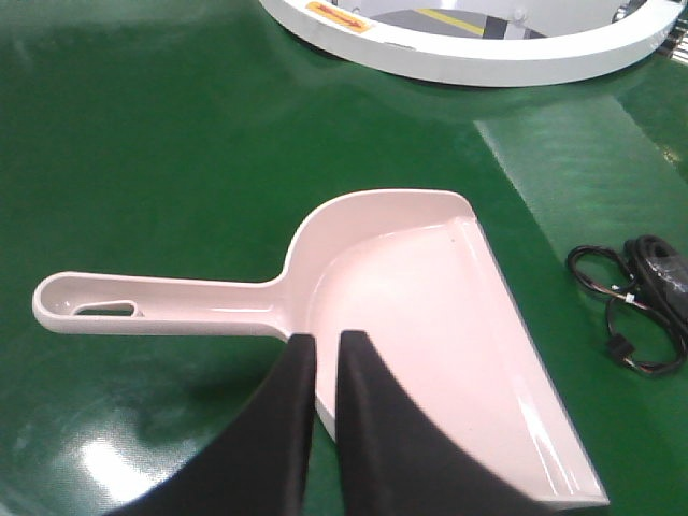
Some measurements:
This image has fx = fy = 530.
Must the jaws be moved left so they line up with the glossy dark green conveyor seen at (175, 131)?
yes

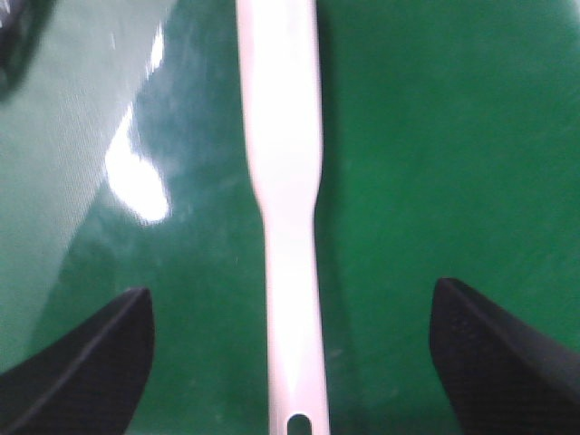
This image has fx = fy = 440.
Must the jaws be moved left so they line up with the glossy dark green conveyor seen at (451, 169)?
no

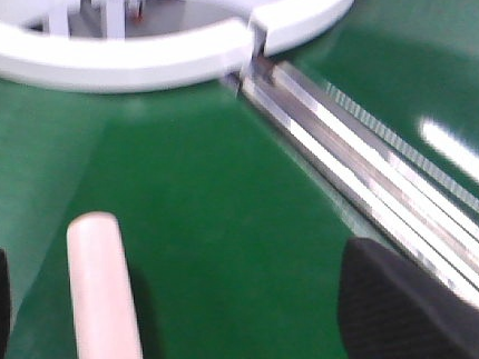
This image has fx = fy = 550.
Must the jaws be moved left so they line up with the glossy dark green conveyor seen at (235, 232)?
no

